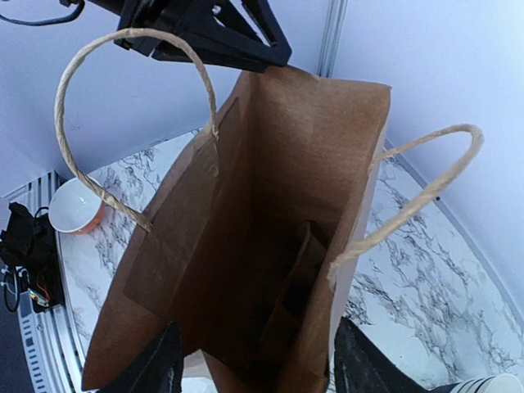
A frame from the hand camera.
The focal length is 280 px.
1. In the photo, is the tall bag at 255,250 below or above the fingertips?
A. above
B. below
A
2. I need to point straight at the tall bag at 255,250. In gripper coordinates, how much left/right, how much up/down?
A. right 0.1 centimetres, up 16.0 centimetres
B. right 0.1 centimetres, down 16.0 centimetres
B
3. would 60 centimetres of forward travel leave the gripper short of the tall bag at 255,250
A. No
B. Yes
A
